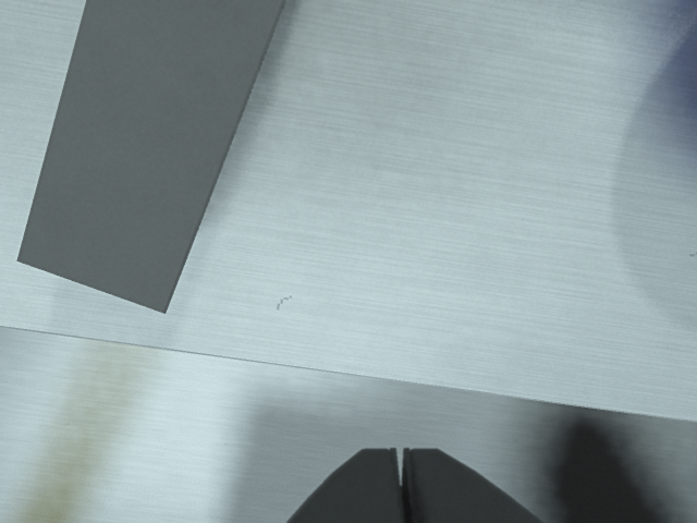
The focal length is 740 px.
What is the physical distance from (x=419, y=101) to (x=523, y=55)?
0.026 meters

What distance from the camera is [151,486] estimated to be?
3.566 feet

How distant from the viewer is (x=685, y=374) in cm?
22.0

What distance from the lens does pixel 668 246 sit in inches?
7.91

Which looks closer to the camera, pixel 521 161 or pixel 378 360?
pixel 521 161

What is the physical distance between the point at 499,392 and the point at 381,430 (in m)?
0.846

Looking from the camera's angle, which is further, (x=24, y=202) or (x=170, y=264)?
(x=24, y=202)

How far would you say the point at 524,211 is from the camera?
19.6 cm

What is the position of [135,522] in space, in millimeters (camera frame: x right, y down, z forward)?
(-322, 394, 1120)

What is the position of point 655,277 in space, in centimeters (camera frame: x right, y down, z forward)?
(8.4, 0.4, 20.5)

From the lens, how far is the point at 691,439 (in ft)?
3.475

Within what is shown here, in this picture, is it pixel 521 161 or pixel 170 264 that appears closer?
pixel 170 264

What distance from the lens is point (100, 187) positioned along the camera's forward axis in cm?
14.8

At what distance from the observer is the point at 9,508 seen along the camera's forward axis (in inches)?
43.44

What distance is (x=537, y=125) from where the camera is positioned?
7.28 inches

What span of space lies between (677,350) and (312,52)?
5.28 inches

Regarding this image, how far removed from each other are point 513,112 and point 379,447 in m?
0.925

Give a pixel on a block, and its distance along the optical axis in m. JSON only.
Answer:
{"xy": [143, 140], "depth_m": 0.144}
